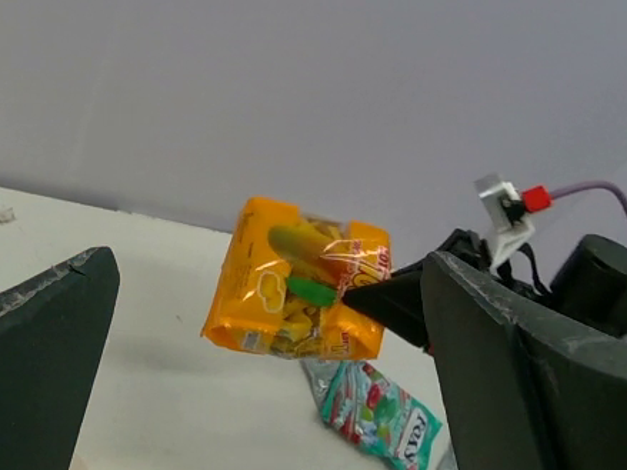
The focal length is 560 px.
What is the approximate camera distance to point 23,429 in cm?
10.0

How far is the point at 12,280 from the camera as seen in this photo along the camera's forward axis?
0.672 m

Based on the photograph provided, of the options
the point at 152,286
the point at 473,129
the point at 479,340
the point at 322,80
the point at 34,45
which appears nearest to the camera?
the point at 479,340

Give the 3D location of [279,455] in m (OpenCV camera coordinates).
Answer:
(-0.043, 0.272, 0.710)

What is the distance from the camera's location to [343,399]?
30.92 inches

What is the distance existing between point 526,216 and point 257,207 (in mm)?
228

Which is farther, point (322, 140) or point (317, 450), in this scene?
point (322, 140)

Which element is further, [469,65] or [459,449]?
[469,65]

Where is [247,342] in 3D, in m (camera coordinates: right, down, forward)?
(-0.057, 0.092, 0.490)

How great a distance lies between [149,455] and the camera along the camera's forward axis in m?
0.630

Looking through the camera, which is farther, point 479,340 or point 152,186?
point 152,186

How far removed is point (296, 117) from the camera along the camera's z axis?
76.0cm

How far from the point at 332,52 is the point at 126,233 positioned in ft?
1.276

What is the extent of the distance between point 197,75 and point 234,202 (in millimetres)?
236

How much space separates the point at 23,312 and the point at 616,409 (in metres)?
0.092

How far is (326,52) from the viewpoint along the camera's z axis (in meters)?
0.690

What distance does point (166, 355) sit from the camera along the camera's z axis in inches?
28.20

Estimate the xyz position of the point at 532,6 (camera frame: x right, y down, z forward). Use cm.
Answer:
(27.3, -28.6, 69.4)

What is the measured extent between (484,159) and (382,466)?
481mm

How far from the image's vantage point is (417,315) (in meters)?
0.500

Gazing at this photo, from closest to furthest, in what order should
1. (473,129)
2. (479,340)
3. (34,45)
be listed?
1. (479,340)
2. (34,45)
3. (473,129)

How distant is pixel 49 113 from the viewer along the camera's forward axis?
681 millimetres

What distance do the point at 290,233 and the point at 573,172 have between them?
0.653 metres
